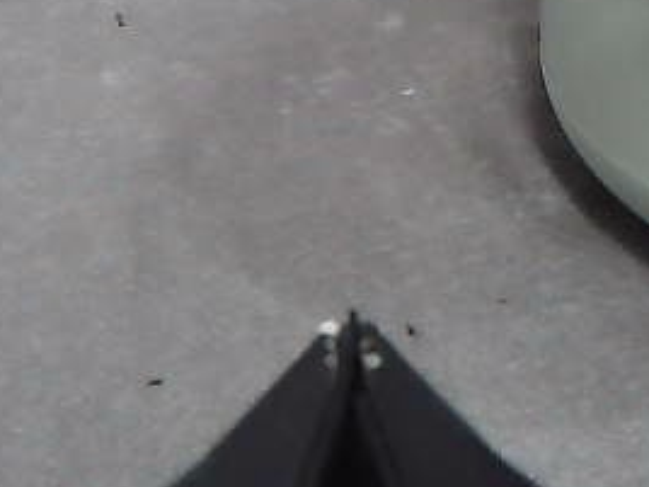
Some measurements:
Input: How much distance separates the camera from the surface at (487, 124)?
A) 39.6 centimeters
B) 21.8 centimeters
Output: A
Input: I need the depth offset of the surface at (541, 95) relative to the surface at (381, 270), please.
A) 6.8 centimeters
B) 3.4 centimeters
C) 13.4 centimeters
D) 26.6 centimeters
Output: A
Input: Judge whether the surface at (599, 478) lies more than 20 centimeters away from the camera.
A) Yes
B) No
Output: A
Input: I wonder if the surface at (623, 192) is further away from the camera than the surface at (158, 78).
A) Yes
B) No
Output: B
Input: please estimate depth for the surface at (224, 73)
A) 23.8 centimeters
B) 45.4 centimeters
Output: B
Input: How far is the surface at (381, 270) to the surface at (599, 478)?
A) 32.8 centimeters
B) 14.7 centimeters
C) 22.0 centimeters
D) 9.9 centimeters
Output: D
